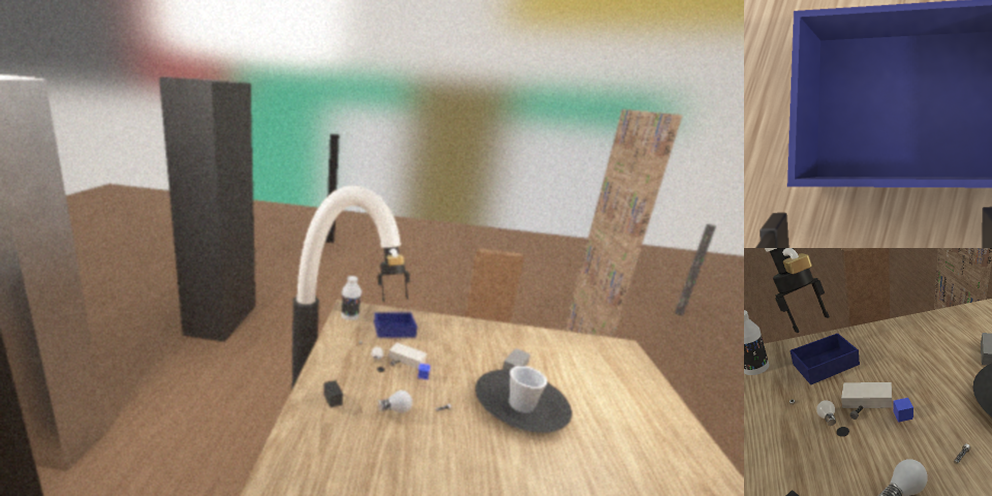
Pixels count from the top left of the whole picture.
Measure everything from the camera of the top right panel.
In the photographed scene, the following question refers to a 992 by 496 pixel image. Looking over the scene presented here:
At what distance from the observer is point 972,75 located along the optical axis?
0.203 m

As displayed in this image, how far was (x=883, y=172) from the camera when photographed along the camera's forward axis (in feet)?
0.676

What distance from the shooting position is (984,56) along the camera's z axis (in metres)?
0.204

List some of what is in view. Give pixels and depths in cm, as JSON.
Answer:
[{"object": "tray", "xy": [915, 96], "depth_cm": 20.8}]

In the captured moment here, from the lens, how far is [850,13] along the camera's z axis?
0.598ft

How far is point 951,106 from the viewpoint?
204 millimetres
